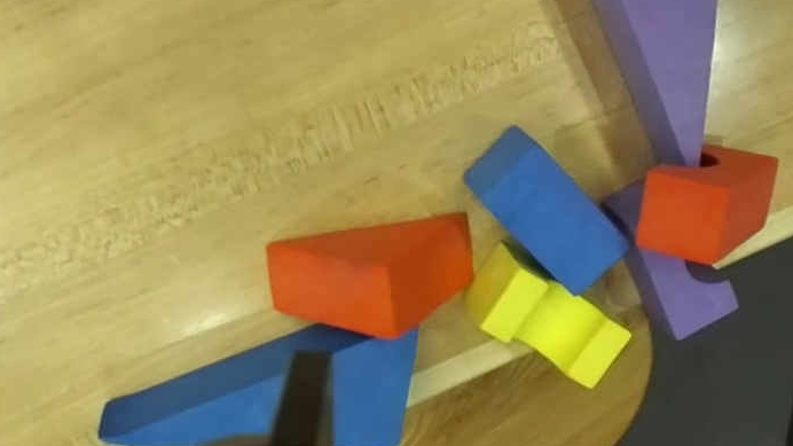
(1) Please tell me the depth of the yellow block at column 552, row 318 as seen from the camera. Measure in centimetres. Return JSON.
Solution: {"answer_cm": 42.3}
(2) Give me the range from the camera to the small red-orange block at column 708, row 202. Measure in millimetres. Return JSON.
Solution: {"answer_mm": 365}
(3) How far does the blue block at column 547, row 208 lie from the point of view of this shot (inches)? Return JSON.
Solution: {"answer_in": 15.3}
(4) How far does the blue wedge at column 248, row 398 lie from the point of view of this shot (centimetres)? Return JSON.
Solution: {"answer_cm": 40.8}
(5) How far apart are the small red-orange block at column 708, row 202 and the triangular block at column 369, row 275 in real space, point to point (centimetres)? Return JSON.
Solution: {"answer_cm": 15.3}
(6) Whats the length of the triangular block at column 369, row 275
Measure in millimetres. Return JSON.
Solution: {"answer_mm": 103}
